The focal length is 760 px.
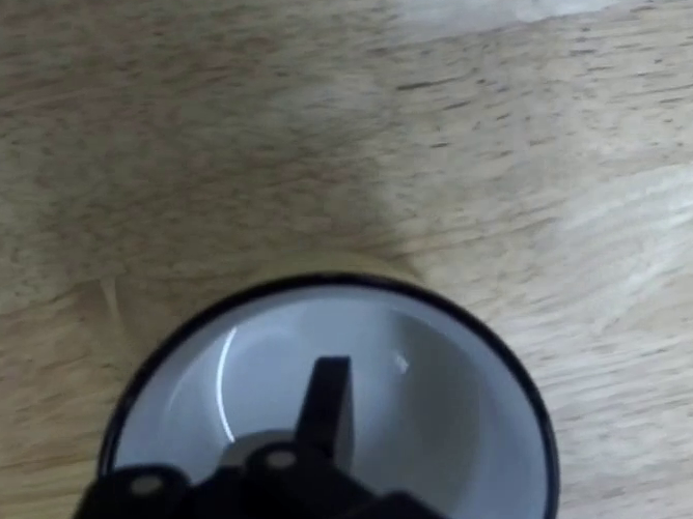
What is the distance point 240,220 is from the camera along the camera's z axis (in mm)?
237

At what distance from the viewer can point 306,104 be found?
0.762ft

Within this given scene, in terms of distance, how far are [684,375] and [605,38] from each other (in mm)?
113

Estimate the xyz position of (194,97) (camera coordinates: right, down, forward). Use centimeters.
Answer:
(-4.4, -4.7, 23.2)

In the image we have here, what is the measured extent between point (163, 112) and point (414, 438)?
12.4cm

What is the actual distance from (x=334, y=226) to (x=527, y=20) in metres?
0.086

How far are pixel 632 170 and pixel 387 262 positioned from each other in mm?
83

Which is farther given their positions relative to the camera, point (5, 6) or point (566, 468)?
point (566, 468)

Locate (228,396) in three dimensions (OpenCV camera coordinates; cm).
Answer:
(-3.6, 4.2, 23.7)

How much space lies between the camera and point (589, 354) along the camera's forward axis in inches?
9.62

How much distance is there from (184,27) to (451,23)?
7.8cm

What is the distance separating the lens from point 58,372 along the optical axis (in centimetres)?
24.2

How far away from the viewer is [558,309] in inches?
9.53

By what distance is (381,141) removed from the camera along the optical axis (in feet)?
0.768

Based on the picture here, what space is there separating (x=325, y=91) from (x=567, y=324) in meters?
0.107

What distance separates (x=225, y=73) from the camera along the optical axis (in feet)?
0.758

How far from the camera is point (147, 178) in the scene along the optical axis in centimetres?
23.4

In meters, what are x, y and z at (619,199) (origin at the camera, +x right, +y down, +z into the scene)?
(0.087, -0.019, 0.238)

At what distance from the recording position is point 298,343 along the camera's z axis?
9.25 inches
